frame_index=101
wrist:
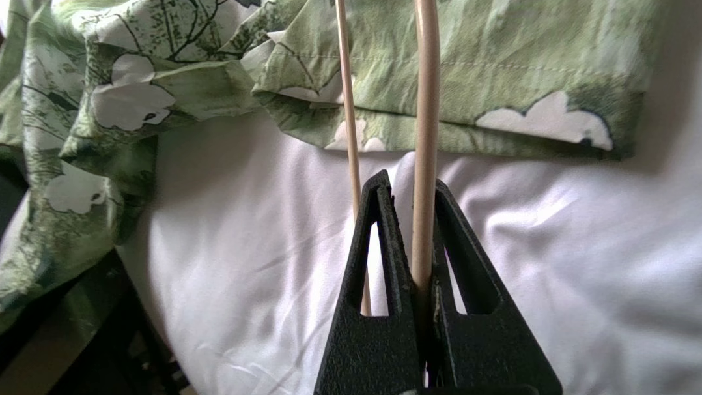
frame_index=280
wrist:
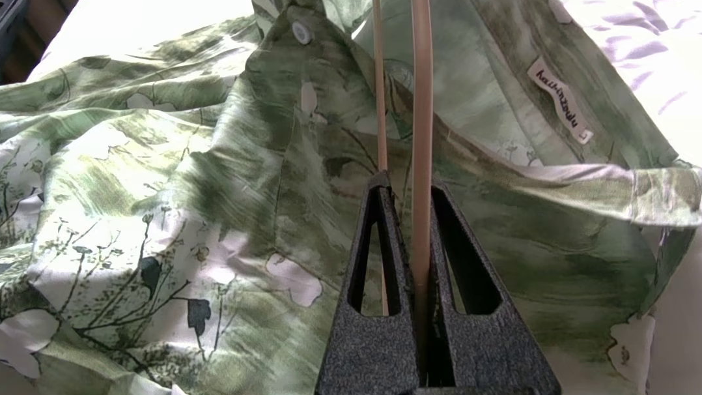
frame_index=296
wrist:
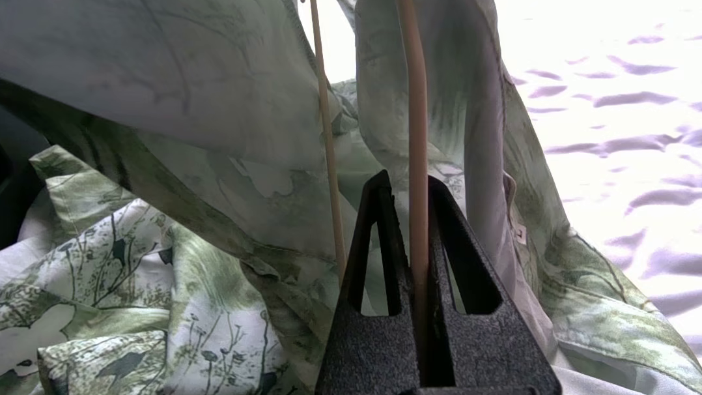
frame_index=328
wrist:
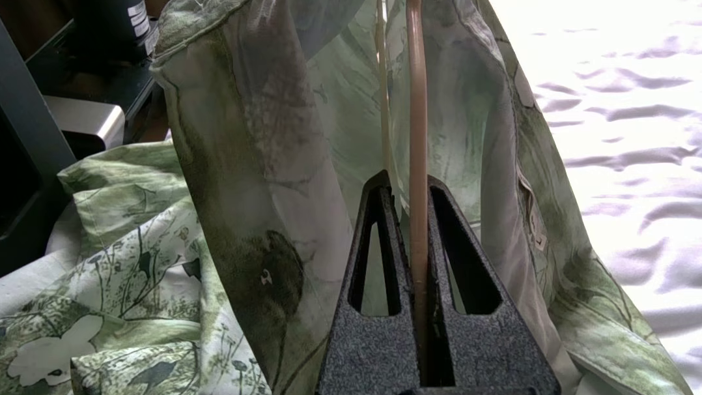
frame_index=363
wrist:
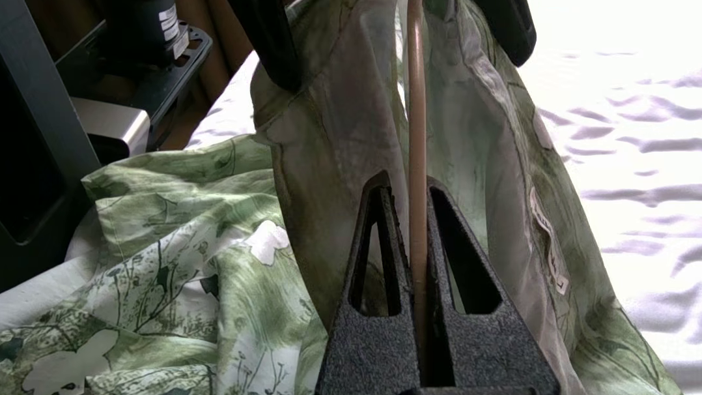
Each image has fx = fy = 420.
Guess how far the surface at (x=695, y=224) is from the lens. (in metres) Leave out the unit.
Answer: 0.320
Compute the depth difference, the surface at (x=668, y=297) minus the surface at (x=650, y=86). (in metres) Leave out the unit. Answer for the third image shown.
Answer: -0.149
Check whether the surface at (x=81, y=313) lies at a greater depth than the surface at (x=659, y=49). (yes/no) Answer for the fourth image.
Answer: no
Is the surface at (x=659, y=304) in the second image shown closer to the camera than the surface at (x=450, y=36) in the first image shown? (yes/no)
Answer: no
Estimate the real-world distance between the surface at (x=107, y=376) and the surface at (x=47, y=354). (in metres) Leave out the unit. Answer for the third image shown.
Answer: 0.041
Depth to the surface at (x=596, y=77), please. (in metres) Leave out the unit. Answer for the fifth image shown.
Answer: 0.489
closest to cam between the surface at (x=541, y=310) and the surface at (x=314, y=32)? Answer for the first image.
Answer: surface at (x=541, y=310)
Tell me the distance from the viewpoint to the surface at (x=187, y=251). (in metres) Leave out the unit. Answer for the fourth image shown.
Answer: 0.342
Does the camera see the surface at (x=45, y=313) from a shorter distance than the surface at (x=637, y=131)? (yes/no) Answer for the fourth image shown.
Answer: yes
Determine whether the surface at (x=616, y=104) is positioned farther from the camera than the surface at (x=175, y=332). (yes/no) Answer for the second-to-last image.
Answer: yes
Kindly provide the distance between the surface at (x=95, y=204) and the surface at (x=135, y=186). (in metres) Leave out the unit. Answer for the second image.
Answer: 0.040
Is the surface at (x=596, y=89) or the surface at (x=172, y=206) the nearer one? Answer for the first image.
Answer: surface at (x=596, y=89)
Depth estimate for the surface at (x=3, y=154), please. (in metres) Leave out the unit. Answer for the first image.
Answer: 0.414
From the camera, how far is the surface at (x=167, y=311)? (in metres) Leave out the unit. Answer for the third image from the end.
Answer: 0.289
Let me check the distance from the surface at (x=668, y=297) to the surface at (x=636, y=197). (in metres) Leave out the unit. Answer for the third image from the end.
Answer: 0.091
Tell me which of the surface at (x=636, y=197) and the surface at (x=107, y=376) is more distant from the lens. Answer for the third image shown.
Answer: surface at (x=636, y=197)
